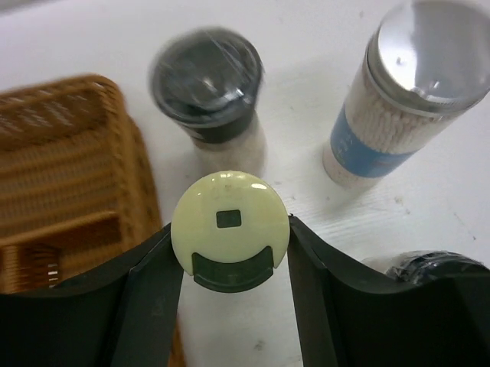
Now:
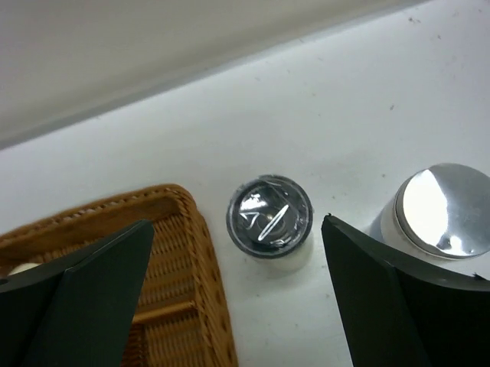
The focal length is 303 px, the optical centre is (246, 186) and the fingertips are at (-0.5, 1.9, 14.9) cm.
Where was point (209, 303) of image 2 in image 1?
[135, 213]
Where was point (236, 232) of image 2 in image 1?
[163, 93]
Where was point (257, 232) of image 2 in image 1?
[190, 94]
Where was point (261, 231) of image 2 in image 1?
[194, 92]
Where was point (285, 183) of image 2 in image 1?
[230, 37]
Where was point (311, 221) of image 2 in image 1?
[261, 81]
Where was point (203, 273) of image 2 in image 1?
[130, 178]
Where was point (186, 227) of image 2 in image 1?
[111, 125]
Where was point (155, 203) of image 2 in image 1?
[74, 102]
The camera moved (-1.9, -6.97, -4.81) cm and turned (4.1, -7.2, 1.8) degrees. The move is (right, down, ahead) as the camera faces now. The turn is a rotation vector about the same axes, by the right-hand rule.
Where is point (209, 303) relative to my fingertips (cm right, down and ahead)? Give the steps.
Match in image 1: (135, 213)
Lens distortion: small
Without the rotation = (135, 213) rotated by (-4.1, 7.2, -1.8) degrees = (177, 236)
Shift in y = 236 - 303 = -67 px
Pixels from centre = 236 - 186 = 50 px
Depth = (focal length * move down - pixels from centre * move ahead) / shift = (303 * (-6.97) - 50 * (-4.81)) / (-67) = (-2111.91 - (-240.5)) / (-67) = -1871.41 / (-67) = 27.9 cm
Right of the camera = (x - centre x) * depth / focal length = (209 - 246) * 27.9 / 303 = -3.4 cm
Down from the camera = (y - centre y) * depth / focal length = (303 - 186) * 27.9 / 303 = 10.8 cm
Offset = (right, down, depth) - fingertips = (-3.4, 10.8, 27.9) - (-0.5, 1.9, 14.9) = (-2.9, 8.9, 13.0) cm
Between the fingers? no
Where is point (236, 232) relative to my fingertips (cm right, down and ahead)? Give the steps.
Match in image 1: (163, 93)
Lens distortion: small
Without the rotation = (163, 93) rotated by (-4.1, 7.2, -1.8) degrees = (202, 120)
Shift in y = 120 - 232 = -112 px
Pixels from centre = 120 - 186 = -66 px
Depth = (focal length * move down - pixels from centre * move ahead) / shift = (303 * (-6.97) - (-66) * (-4.81)) / (-112) = (-2111.91 - 317.46) / (-112) = -2429.37 / (-112) = 21.7 cm
Right of the camera = (x - centre x) * depth / focal length = (236 - 246) * 21.7 / 303 = -0.7 cm
Down from the camera = (y - centre y) * depth / focal length = (232 - 186) * 21.7 / 303 = 3.3 cm
Offset = (right, down, depth) - fingertips = (-0.7, 3.3, 21.7) - (-0.5, 1.9, 14.9) = (-0.2, 1.4, 6.8) cm
Between the fingers? no
